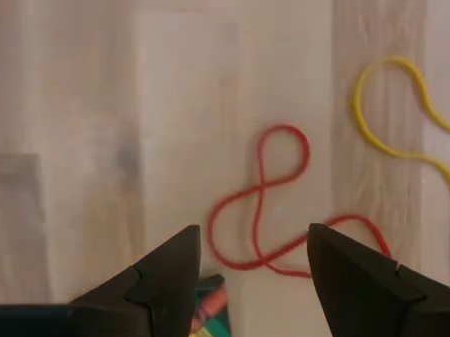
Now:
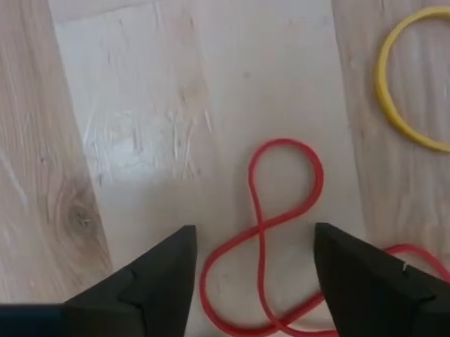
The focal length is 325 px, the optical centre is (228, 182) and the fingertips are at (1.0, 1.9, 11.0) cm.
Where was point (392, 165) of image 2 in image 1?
[356, 158]
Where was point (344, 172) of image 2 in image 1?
[323, 157]
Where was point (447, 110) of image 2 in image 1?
[395, 127]
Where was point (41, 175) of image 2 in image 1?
[101, 122]
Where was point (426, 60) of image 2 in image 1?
[386, 91]
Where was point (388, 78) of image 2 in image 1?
[361, 98]
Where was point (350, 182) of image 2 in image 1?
[326, 165]
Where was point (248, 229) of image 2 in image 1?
[251, 186]
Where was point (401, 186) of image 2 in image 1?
[360, 174]
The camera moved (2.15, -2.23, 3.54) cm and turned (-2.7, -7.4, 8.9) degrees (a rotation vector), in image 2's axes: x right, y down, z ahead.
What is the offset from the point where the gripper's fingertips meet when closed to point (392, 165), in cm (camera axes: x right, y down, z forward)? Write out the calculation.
In image 1: (356, 158)
Lens distortion: small
With the camera's turn undone = (356, 158) rotated by (2.7, 7.4, -8.9) degrees = (401, 116)
Parallax in y = 116 - 165 = -49 px
Pixels from centre = 116 - 182 = -66 px
Depth = (focal length * move down - pixels from centre * move ahead) / parallax = (325 * (-2.23) - (-66) * 3.54) / (-49) = (-724.75 - (-233.64)) / (-49) = -491.11 / (-49) = 10.0 cm
Right of the camera = (x - centre x) * depth / focal length = (392 - 228) * 10.0 / 325 = 5.0 cm
Down from the camera = (y - centre y) * depth / focal length = (165 - 182) * 10.0 / 325 = -0.5 cm
Offset = (right, down, depth) - fingertips = (5.0, -0.5, 10.0) - (1.0, 1.9, 11.0) = (4.0, -2.4, -1.0) cm
If I closed now, would that point be between the fingertips? no
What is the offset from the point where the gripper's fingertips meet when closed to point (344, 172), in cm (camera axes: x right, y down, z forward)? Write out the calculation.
In image 1: (323, 157)
Lens distortion: small
With the camera's turn undone = (323, 157) rotated by (2.7, 7.4, -8.9) degrees = (365, 121)
Parallax in y = 121 - 172 = -51 px
Pixels from centre = 121 - 182 = -61 px
Depth = (focal length * move down - pixels from centre * move ahead) / parallax = (325 * (-2.23) - (-61) * 3.54) / (-51) = (-724.75 - (-215.94)) / (-51) = -508.81 / (-51) = 10.0 cm
Right of the camera = (x - centre x) * depth / focal length = (344 - 228) * 10.0 / 325 = 3.6 cm
Down from the camera = (y - centre y) * depth / focal length = (172 - 182) * 10.0 / 325 = -0.3 cm
Offset = (right, down, depth) - fingertips = (3.6, -0.3, 10.0) - (1.0, 1.9, 11.0) = (2.6, -2.2, -1.0) cm
If I closed now, would that point be between the fingertips? no
